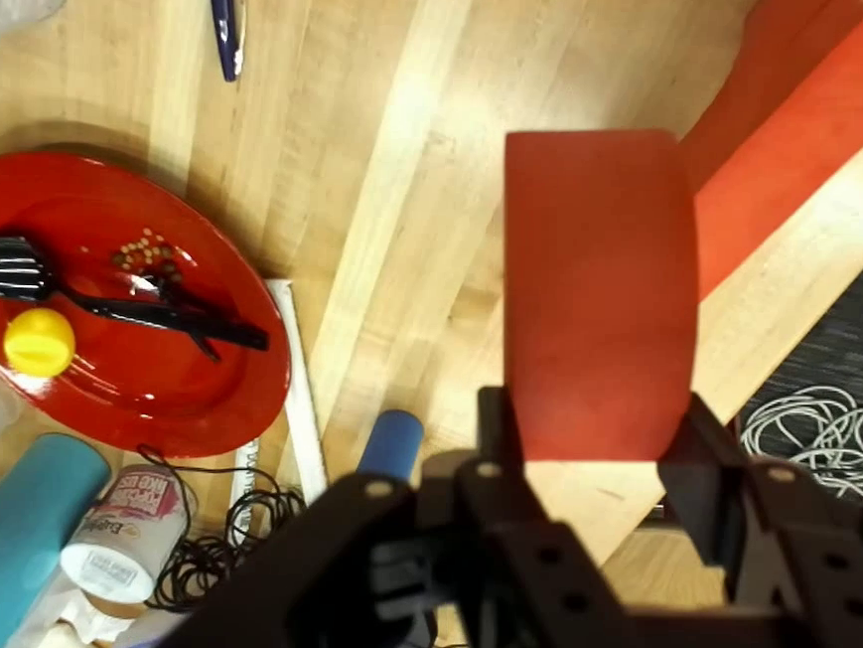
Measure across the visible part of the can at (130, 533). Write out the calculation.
True size ≈ 7.3 cm
Endpoints: (95, 507), (167, 560)
Size in the image = sqrt((167 - 95)^2 + (560 - 507)^2) = 89 px
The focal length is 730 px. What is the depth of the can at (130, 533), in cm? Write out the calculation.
Distance from the camera = focal length * true size / size in the image = 730 * 7.3 / 89 = 59.9 cm
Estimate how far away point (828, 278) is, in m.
0.428
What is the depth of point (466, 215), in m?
0.441
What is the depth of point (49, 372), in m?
0.535
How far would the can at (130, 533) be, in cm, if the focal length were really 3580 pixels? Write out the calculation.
Distance from the camera = focal length * true size / size in the image = 3580 * 7.3 / 89 = 293.6 cm
